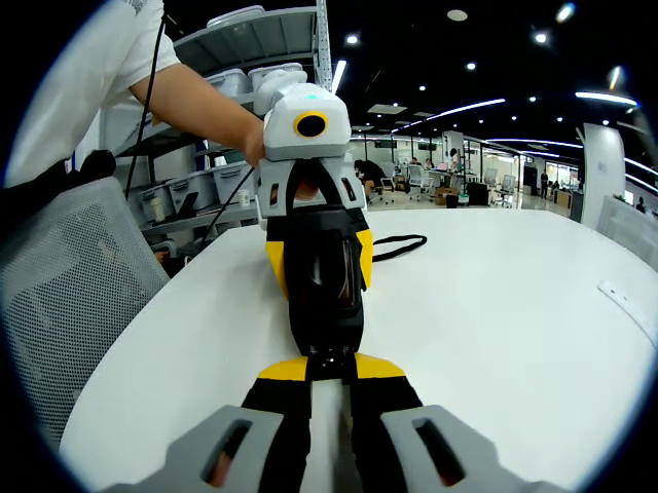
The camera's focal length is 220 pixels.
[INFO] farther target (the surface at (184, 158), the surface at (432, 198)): the surface at (432, 198)
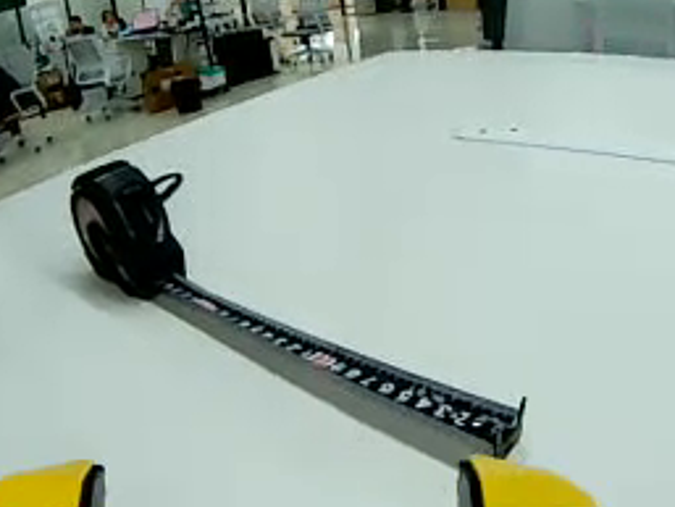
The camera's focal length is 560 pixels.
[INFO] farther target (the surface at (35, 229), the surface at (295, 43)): the surface at (295, 43)
